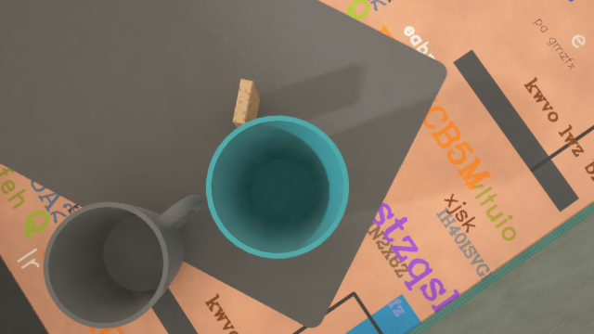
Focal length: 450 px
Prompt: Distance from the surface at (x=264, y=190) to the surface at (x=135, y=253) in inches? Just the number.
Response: 4.5

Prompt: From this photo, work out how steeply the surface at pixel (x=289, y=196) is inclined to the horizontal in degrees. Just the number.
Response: 0

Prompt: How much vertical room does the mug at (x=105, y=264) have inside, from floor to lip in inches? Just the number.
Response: 2.6

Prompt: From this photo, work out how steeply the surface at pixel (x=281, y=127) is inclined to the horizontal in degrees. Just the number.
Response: 83

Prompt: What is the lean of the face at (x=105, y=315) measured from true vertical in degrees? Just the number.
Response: 4

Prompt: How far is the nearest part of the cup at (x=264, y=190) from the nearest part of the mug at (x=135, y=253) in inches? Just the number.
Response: 1.0

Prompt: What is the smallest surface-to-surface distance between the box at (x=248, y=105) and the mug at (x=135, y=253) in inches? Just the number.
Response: 2.3

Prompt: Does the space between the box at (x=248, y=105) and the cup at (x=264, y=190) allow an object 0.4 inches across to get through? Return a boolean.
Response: true

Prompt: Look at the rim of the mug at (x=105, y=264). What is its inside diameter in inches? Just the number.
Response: 3.0

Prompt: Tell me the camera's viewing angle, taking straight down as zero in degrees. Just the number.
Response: 4

